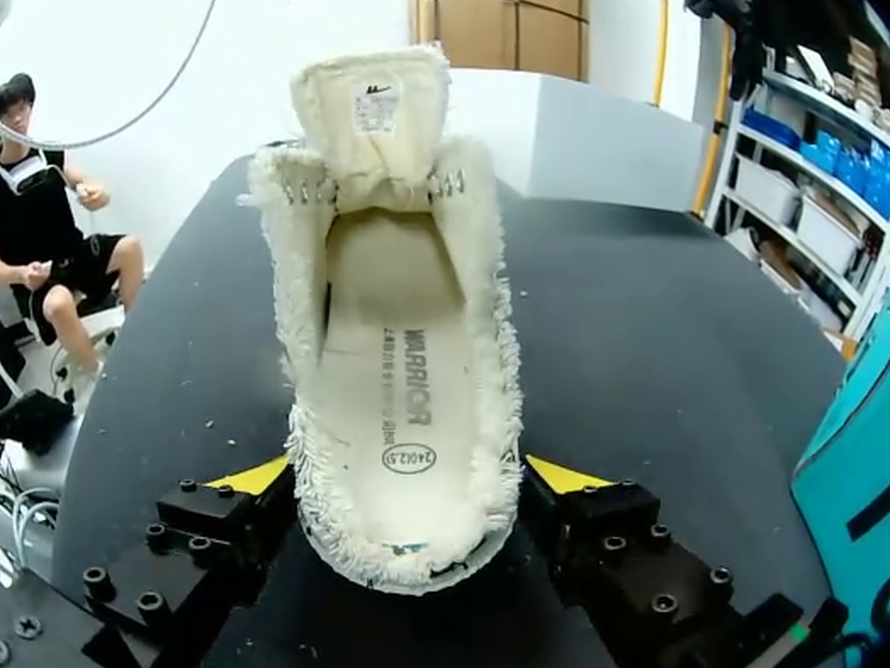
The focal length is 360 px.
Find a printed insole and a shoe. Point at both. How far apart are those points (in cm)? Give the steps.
Printed insole: at (396, 388), depth: about 13.0 cm
Shoe: at (381, 215), depth: about 15.3 cm
Offset across the image: about 7.3 cm
Depth offset = 15.3 - 13.0 = 2.3 cm
Straight-line distance = sqrt(offset across the image^2 + depth offset^2) = sqrt(7.3^2 + 2.3^2) = 7.7 cm
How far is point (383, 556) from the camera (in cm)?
7.6
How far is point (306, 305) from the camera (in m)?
0.107
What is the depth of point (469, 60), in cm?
109.8
